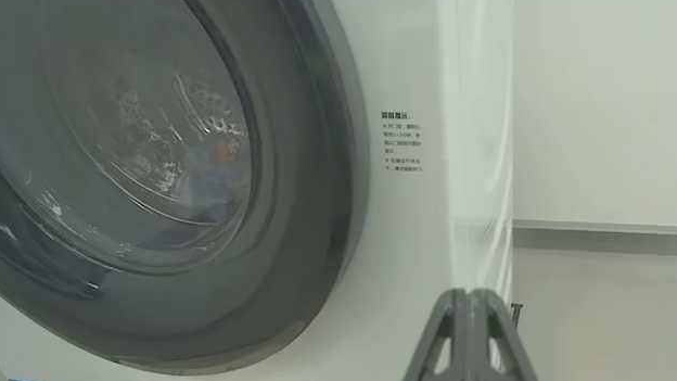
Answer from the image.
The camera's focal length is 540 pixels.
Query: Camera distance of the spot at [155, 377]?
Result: 23 inches
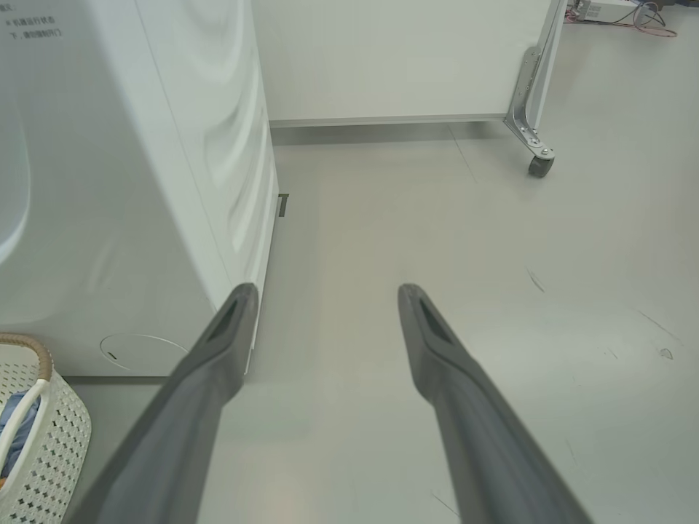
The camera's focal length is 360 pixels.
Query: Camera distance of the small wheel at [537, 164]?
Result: 33 inches
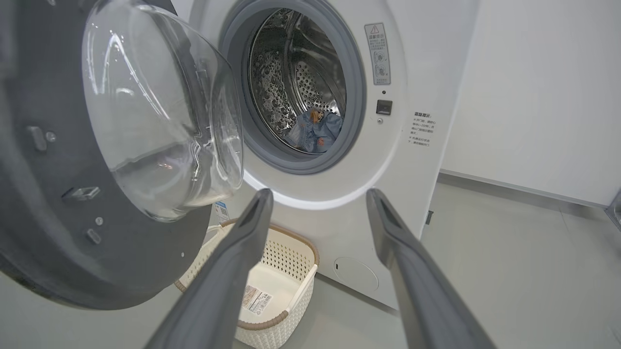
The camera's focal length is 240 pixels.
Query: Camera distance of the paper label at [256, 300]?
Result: 23 inches
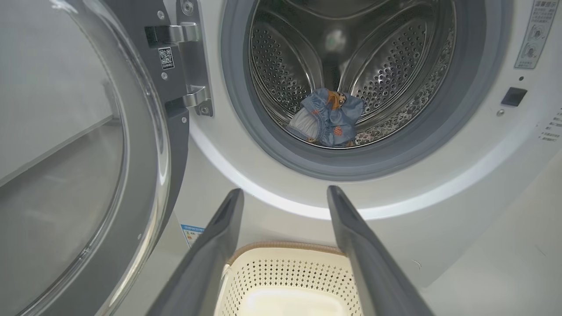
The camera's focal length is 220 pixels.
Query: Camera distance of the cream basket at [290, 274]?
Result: 18 inches
